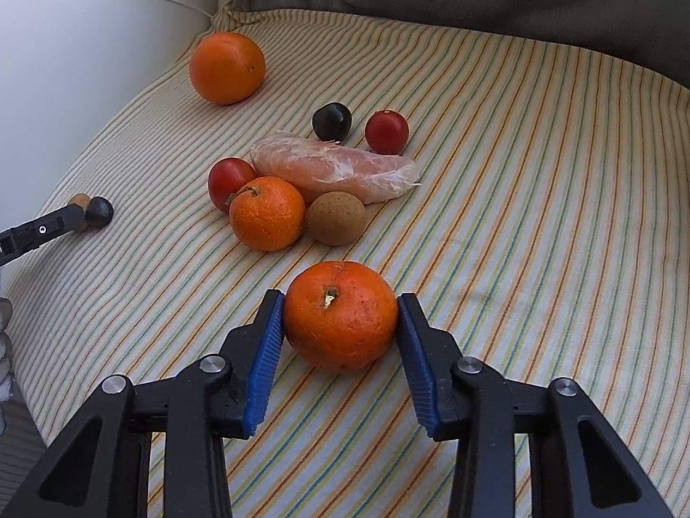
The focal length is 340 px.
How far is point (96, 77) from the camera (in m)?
0.289
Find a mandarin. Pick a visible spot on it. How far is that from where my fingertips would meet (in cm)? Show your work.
Where the fingertips would meet: at (339, 309), depth ≈ 12.9 cm
Mandarin: at (340, 323), depth ≈ 9.9 cm
Ahead = object depth - fingertip depth = 9.9 - 12.9 = -3.0 cm
Right of the fingertips ≈ 0.0 cm
Down from the fingertips ≈ -0.4 cm
Distance = √(ahead² + right² + down²) = √((-3.0)² + 0.0² + (-0.4)²) = 3.0 cm
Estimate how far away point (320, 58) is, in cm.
27.3
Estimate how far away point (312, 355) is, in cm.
10.6
